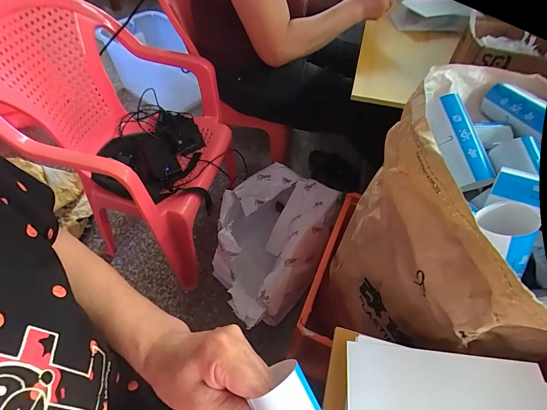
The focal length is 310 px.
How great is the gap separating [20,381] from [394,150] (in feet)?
1.34

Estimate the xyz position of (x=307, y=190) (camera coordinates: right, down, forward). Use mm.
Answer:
(106, -46, 989)

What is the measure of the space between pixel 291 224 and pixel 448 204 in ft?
2.17

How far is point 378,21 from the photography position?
86.0 centimetres

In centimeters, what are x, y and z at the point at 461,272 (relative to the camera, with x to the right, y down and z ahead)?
(18.9, 6.8, 31.5)

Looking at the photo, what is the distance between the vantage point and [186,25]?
3.101 ft

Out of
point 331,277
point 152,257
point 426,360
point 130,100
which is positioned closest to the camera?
point 426,360

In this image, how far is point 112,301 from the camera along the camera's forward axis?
29.6 cm

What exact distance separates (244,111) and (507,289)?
878 millimetres

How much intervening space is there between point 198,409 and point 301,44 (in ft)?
2.61

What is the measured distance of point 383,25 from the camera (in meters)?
0.86

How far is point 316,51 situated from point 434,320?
0.75 metres

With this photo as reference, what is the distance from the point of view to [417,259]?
35.4cm

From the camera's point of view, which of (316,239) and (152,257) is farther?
(152,257)

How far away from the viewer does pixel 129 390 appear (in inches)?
12.29

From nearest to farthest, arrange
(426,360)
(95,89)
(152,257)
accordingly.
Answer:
(426,360)
(95,89)
(152,257)

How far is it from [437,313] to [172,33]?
1.63m

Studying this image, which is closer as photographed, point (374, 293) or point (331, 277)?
point (374, 293)

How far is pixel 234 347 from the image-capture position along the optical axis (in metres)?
0.23

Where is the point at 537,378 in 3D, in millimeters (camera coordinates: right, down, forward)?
(252, 166, 297)

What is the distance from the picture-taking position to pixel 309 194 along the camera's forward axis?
97.8 centimetres

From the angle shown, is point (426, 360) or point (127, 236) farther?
point (127, 236)

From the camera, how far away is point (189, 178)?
0.84 m
